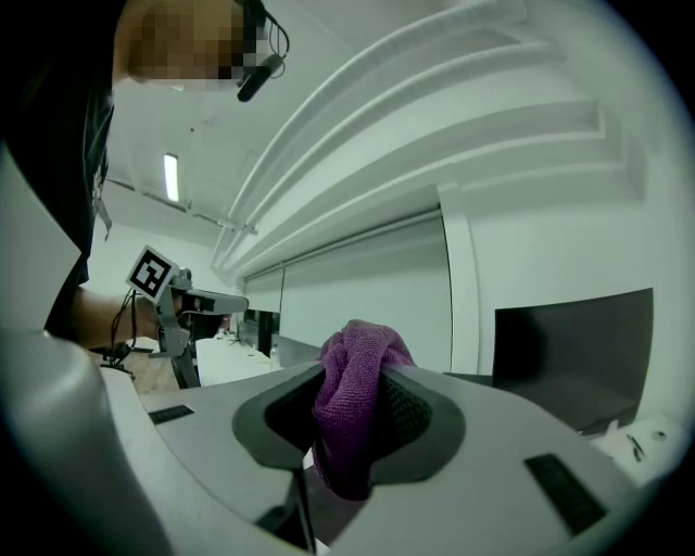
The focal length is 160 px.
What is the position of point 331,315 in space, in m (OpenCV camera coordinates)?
(-0.157, 0.299, 1.264)

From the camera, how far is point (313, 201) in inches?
46.12

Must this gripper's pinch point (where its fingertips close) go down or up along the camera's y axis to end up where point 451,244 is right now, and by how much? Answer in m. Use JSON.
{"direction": "up", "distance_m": 0.184}

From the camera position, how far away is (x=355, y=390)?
0.258 ft

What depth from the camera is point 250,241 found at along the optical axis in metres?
2.077

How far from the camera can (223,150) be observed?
1.623 metres

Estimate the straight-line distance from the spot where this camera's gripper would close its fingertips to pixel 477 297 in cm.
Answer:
59.9

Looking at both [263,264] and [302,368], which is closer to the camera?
[302,368]

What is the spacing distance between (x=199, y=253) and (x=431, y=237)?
4.250 m

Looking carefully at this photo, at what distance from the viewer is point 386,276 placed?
101.0 cm

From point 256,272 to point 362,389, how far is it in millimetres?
2914

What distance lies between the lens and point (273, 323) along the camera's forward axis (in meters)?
1.912

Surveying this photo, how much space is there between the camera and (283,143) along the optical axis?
0.669 metres

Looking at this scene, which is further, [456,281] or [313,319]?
[313,319]

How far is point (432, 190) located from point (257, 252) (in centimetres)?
218.2

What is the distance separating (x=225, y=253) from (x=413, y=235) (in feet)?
9.394

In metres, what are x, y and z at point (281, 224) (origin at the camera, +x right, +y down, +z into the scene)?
(-0.672, -0.513, 1.464)

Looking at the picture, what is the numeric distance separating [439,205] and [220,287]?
410.7 cm

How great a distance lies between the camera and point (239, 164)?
6.255 feet

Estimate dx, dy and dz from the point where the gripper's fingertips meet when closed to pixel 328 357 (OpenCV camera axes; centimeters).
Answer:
(-0.8, -0.2, -0.9)

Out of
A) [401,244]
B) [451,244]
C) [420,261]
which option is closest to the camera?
[451,244]

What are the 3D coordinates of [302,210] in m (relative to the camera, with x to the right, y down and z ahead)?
(-0.409, -0.561, 1.273)

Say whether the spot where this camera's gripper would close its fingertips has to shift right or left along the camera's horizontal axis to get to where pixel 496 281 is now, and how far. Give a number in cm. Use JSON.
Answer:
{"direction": "right", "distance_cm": 53.5}

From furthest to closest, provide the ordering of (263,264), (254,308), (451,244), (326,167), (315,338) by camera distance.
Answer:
1. (254,308)
2. (263,264)
3. (315,338)
4. (326,167)
5. (451,244)

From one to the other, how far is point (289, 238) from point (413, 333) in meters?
1.368

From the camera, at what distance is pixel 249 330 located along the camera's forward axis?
162.9 cm
